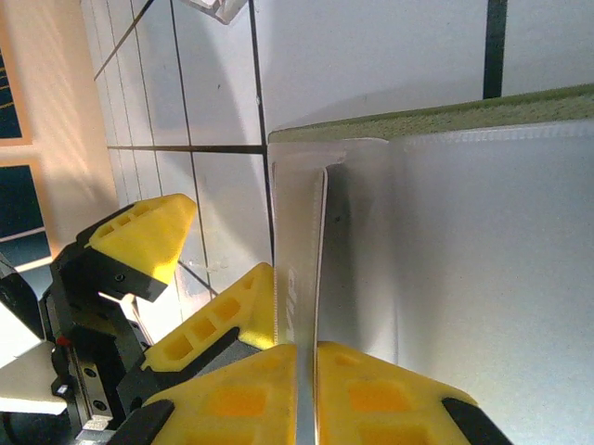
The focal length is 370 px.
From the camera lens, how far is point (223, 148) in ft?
0.644

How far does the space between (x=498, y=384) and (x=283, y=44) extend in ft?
0.408

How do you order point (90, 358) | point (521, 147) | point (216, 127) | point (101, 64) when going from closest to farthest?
point (521, 147) → point (90, 358) → point (216, 127) → point (101, 64)

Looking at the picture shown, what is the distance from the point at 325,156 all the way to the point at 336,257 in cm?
3.0

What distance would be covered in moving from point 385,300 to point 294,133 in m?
0.066

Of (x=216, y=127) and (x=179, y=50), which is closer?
(x=216, y=127)

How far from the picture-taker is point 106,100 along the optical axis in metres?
0.495

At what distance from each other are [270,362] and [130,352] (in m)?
0.141

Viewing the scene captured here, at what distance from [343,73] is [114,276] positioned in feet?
0.612

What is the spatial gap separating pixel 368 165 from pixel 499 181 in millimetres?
33

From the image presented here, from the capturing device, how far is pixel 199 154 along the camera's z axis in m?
0.230

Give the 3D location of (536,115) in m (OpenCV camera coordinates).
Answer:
(0.043, -0.020, 0.066)

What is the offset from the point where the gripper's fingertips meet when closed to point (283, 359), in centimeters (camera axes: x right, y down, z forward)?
(-0.5, -0.6, -1.5)

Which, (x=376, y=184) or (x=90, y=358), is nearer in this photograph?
(x=376, y=184)

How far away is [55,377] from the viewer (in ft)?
0.529

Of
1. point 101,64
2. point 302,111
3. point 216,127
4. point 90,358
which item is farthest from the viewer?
point 101,64

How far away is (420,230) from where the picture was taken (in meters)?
0.089

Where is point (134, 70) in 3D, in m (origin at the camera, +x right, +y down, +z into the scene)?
(-0.148, -0.141, 0.330)

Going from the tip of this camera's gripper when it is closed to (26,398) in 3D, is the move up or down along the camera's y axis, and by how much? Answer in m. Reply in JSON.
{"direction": "down", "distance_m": 0.034}

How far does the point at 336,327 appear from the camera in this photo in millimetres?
118

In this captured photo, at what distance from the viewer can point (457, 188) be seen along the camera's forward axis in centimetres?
8.0

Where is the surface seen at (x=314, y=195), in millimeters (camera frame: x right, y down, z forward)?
(5, -8, 98)

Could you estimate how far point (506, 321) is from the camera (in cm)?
7.7

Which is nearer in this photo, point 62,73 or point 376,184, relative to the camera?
point 376,184

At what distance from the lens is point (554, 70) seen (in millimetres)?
65

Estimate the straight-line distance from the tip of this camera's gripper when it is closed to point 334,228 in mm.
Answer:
39

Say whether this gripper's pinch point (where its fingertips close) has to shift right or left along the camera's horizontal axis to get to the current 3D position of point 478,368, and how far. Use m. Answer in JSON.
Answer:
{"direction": "right", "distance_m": 0.041}
